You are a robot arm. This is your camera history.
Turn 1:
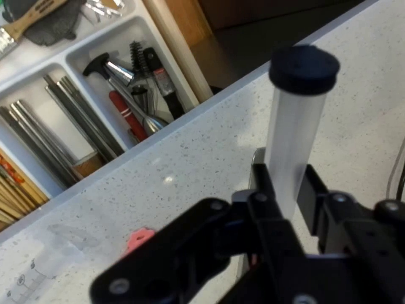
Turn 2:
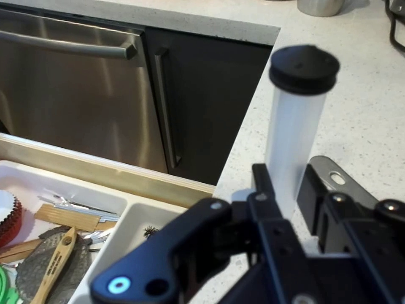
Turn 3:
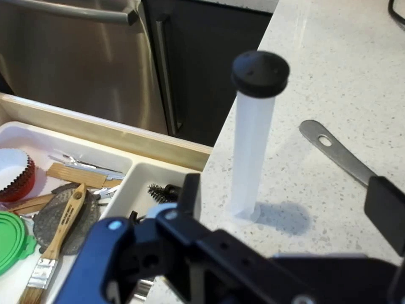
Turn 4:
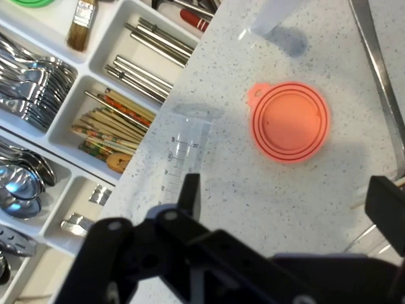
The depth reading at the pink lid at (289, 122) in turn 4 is 34.4 cm.
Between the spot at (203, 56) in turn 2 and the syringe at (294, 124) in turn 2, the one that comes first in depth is the syringe at (294, 124) in turn 2.
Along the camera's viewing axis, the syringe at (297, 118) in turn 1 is 13.4 cm out.
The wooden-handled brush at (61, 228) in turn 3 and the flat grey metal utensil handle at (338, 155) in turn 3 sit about 34.9 cm from each other.
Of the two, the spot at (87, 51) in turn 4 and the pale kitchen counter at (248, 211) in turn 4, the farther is the spot at (87, 51) in turn 4.
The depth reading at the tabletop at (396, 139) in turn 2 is 31.2 cm.
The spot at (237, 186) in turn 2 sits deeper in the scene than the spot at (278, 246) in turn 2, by 18.8 cm.
